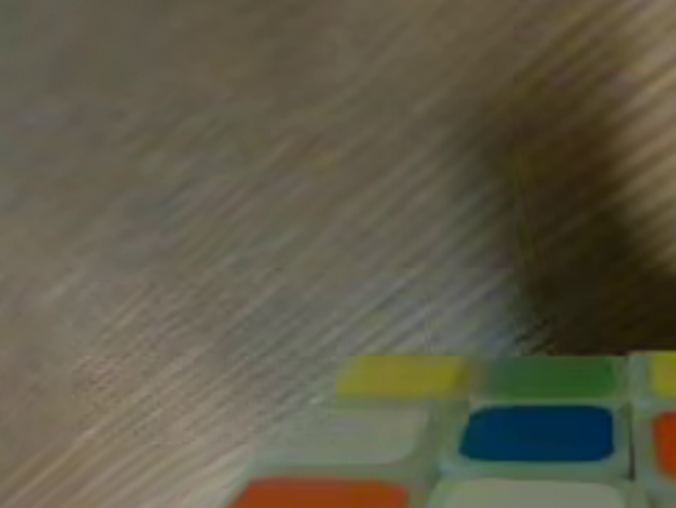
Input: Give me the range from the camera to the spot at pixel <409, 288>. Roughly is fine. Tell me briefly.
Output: The spot at pixel <409, 288> sits about 141mm away.
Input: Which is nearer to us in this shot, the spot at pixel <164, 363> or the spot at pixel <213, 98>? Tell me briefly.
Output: The spot at pixel <213, 98> is the nearer one.
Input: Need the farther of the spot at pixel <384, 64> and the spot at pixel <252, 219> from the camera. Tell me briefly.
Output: The spot at pixel <252, 219>, by depth.
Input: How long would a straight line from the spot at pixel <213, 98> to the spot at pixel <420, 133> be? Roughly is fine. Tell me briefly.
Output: The distance is about 37mm.
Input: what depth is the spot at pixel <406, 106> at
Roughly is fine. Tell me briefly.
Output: Close to 129mm.
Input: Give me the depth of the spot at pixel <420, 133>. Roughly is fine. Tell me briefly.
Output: About 129mm from the camera.
